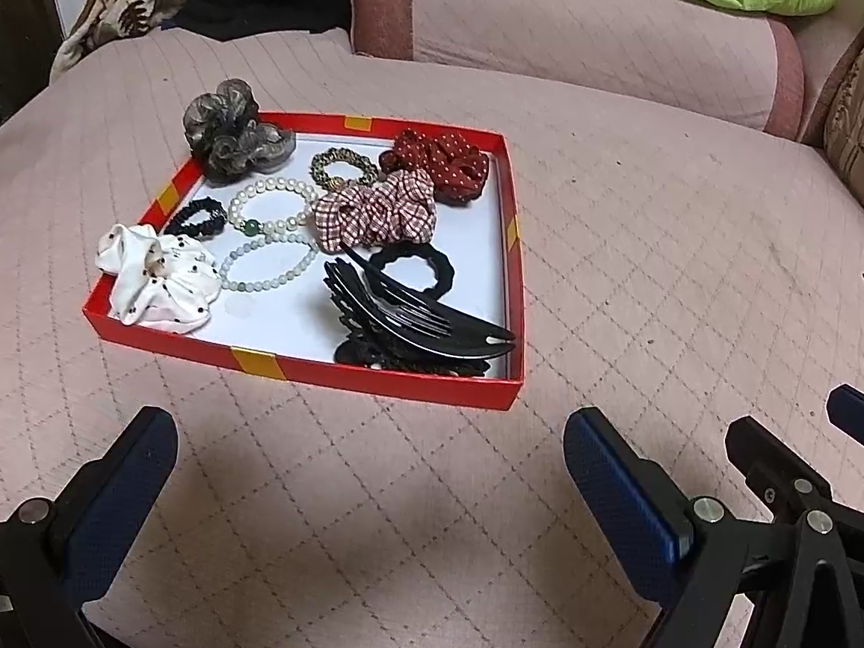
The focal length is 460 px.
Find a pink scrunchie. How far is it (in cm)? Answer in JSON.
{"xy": [394, 211], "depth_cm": 29.4}
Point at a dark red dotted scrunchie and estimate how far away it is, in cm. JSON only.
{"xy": [456, 167], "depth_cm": 33.5}
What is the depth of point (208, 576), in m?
0.17
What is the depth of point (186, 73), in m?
0.57
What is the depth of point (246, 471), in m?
0.21
